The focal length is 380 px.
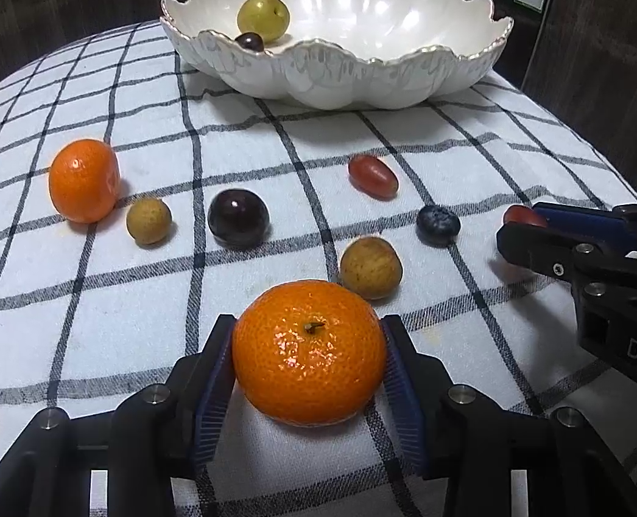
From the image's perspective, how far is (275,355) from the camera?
9.5 centimetres

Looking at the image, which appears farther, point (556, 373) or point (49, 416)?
point (556, 373)

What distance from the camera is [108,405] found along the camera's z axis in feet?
0.400

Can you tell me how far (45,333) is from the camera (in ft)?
0.448

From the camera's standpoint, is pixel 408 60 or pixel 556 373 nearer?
pixel 556 373

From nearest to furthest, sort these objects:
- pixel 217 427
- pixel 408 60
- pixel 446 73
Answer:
pixel 217 427 → pixel 408 60 → pixel 446 73

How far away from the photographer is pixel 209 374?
0.087 meters

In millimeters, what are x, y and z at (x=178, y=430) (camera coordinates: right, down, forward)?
(-29, 37, 69)

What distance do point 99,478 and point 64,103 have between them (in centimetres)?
30.6

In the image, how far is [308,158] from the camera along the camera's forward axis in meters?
0.216

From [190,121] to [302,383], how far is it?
0.210 meters

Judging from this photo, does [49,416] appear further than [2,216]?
No

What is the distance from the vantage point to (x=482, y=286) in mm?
162

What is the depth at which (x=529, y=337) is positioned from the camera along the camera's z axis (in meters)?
0.145

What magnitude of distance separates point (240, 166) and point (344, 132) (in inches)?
2.86

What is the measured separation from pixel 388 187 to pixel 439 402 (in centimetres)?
13.3

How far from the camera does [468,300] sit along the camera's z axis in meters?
0.157

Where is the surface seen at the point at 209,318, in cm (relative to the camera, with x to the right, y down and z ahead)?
(-4.5, 2.5, 15.0)

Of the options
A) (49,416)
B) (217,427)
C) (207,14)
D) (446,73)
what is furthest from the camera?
(207,14)

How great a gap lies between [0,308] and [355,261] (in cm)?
18.0

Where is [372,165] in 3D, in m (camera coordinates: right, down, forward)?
(0.029, -0.049, 0.192)

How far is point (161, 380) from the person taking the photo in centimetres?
13.2

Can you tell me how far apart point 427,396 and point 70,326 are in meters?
0.150
